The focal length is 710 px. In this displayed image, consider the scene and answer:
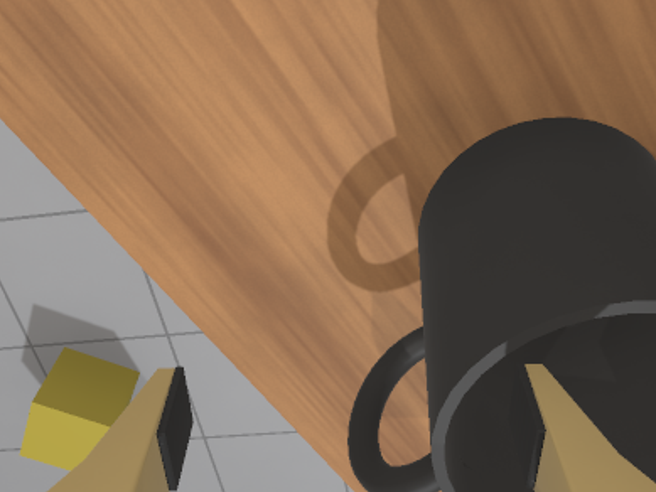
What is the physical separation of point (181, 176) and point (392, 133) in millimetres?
72

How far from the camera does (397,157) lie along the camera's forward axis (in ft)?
0.759

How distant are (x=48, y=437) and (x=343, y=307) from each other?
122 mm

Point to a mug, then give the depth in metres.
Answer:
[643, 379], 0.220 metres

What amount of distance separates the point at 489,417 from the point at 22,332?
7.26 inches

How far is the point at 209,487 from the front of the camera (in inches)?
12.80

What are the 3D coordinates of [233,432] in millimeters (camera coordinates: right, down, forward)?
(-41, 80, 305)

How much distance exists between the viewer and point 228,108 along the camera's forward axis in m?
0.227

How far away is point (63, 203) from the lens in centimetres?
25.1

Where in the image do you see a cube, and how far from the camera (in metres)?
(76,408), 0.264 metres

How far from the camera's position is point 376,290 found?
0.851ft

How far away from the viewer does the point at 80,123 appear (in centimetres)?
23.4

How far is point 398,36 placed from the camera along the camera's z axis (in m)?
0.211

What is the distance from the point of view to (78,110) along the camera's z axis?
0.759 ft

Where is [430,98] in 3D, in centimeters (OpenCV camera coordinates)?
(3.2, -4.5, 22.0)
